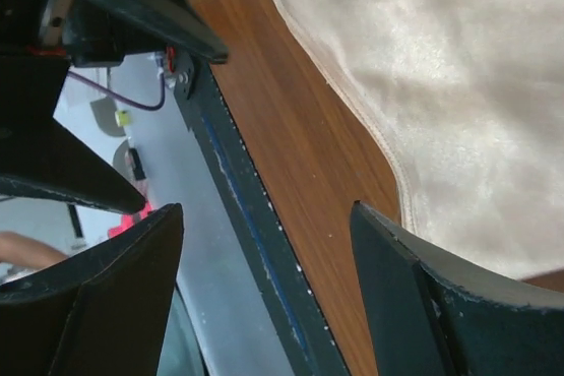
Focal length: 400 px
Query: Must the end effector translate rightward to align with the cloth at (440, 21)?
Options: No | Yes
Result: Yes
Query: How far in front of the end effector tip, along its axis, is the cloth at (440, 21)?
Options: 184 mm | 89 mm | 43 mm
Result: 89 mm
